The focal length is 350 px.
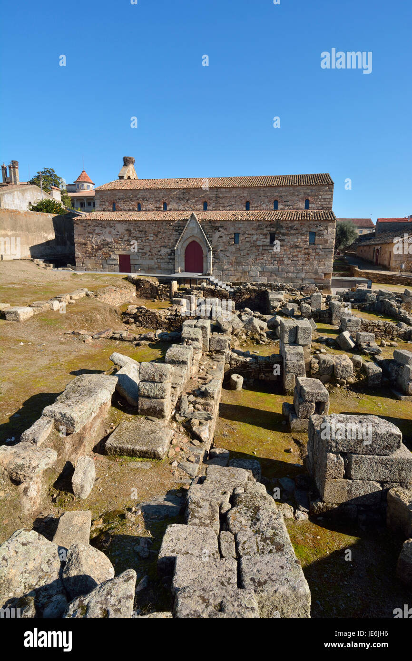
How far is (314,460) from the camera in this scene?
595 centimetres

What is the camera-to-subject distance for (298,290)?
26516 mm

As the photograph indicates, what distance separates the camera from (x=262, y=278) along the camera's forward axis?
2889 centimetres

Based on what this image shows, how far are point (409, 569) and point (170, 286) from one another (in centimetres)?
2068

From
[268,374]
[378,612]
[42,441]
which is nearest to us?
[378,612]

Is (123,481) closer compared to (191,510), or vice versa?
(191,510)

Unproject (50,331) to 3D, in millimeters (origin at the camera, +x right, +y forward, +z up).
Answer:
(-5442, 12289, -25)

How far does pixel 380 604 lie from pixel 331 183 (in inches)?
1275

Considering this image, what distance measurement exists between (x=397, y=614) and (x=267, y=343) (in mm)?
10790

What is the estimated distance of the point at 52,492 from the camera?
4.59m

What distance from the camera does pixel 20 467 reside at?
421 cm

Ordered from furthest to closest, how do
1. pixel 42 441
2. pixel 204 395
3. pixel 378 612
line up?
1. pixel 204 395
2. pixel 42 441
3. pixel 378 612

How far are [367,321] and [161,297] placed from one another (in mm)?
12929

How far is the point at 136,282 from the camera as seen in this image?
24.2 metres

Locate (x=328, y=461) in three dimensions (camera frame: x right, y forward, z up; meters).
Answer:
(1.77, 5.09, -1.90)

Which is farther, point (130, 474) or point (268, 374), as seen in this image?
point (268, 374)

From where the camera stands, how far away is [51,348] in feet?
34.8

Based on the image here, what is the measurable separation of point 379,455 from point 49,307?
1305 cm

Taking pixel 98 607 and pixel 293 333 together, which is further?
pixel 293 333

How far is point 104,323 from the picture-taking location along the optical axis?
1502 centimetres

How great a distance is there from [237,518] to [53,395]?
16.1 ft

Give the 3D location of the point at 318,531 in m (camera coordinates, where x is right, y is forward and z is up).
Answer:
(1.60, 4.98, -2.85)

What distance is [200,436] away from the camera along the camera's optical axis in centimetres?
662
